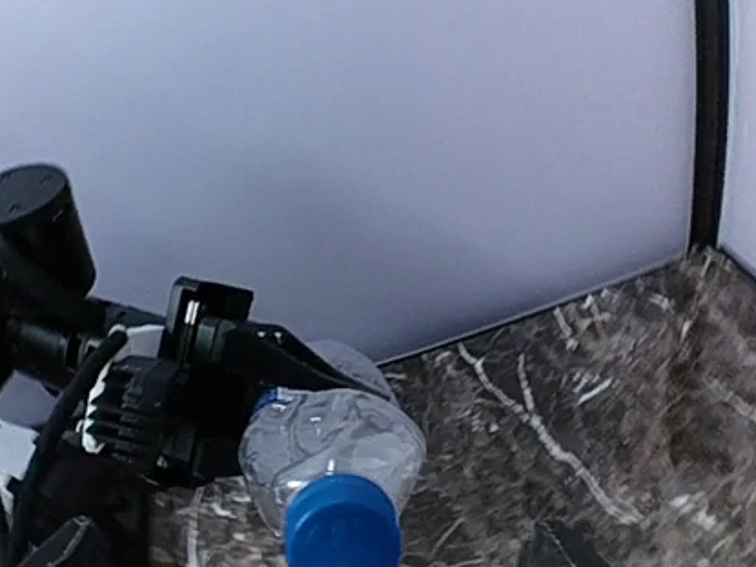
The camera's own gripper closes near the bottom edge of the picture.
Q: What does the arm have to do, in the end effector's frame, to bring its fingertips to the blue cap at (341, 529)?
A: right: 0.2 inches; down: 1.5 inches; forward: 1.4 inches
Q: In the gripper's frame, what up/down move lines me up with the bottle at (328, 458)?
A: down: 2.2 inches
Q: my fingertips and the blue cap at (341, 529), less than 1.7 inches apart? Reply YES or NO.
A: NO
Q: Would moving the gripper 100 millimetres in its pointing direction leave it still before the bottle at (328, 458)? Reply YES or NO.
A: NO
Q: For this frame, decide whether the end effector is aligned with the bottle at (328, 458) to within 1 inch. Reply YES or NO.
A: NO
